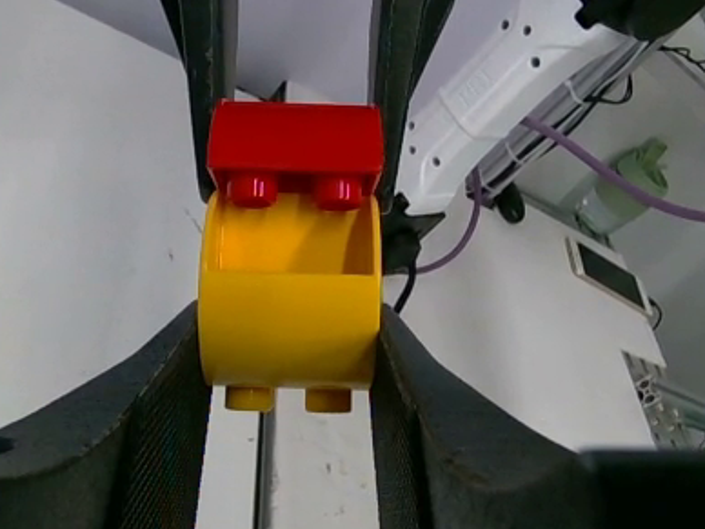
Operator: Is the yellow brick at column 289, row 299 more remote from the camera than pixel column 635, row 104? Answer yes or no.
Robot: no
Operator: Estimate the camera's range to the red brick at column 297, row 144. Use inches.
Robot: The camera is 5 inches from the red brick at column 297, row 144.
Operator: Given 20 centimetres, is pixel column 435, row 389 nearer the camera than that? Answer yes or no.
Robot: yes
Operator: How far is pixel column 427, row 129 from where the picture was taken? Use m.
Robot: Estimated at 0.53 metres.
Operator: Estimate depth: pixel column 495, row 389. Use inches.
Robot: Pixel column 495, row 389 sits about 29 inches away.
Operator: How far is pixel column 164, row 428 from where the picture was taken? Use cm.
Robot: 10 centimetres from the camera.
